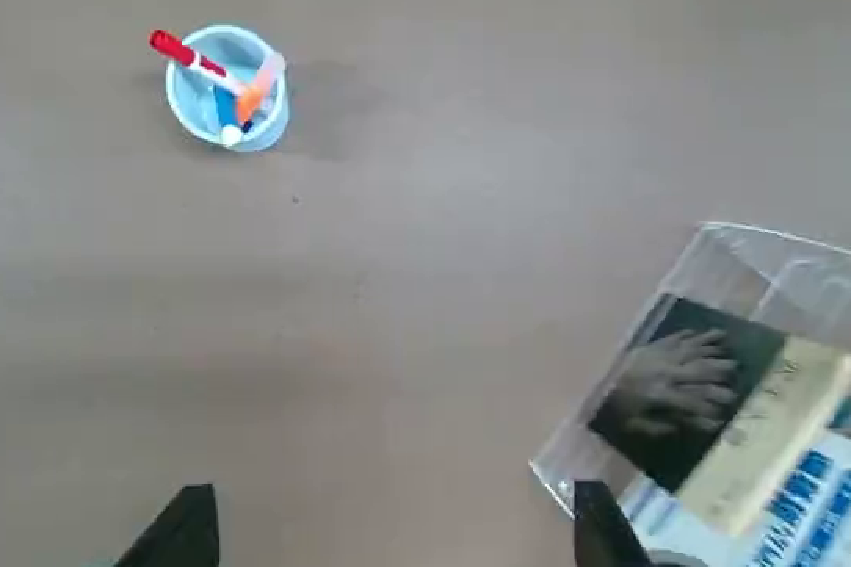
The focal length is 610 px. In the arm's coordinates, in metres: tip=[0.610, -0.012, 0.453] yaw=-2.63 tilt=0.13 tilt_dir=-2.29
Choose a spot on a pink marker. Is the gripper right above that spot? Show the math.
Pink marker: pixel (162, 39)
Where the gripper would land: (373, 296)
Offset right in the picture ≈ -0.152 m
Offset up in the picture ≈ 0.203 m
Picture right, in the arm's axes = (cos(yaw), sin(yaw)) = (cos(-2.63), sin(-2.63)) = (-0.872, -0.490)
Picture up, in the arm's axes = (-sin(yaw), cos(yaw)) = (0.490, -0.872)
Move = offset right · picture right + offset up · picture up = -0.152 · (-0.872, -0.490) + 0.203 · (0.490, -0.872) = (0.232, -0.103) m
New position = tip + move = (0.610, -0.012) + (0.232, -0.103) = (0.842, -0.115) m
Distance to move = √(0.232² + (-0.103)²) = 0.254 m
Lined up (within 0.02 m)? 0.254 ≥ 0.02, so no
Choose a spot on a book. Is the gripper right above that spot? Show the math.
Book: pixel (720, 397)
Where the gripper would land: (373, 296)
Offset right in the picture ≈ 0.285 m
Offset up in the picture ≈ -0.076 m
Picture right, in the arm's axes = (cos(yaw), sin(yaw)) = (cos(-2.63), sin(-2.63)) = (-0.872, -0.490)
Picture up, in the arm's axes = (-sin(yaw), cos(yaw)) = (0.490, -0.872)
Move = offset right · picture right + offset up · picture up = 0.285 · (-0.872, -0.490) + (-0.076) · (0.490, -0.872) = (-0.286, -0.073) m
New position = tip + move = (0.610, -0.012) + (-0.286, -0.073) = (0.324, -0.085) m
Distance to move = √((-0.286)² + (-0.073)²) = 0.295 m
Lined up (within 0.02 m)? 0.295 ≥ 0.02, so no
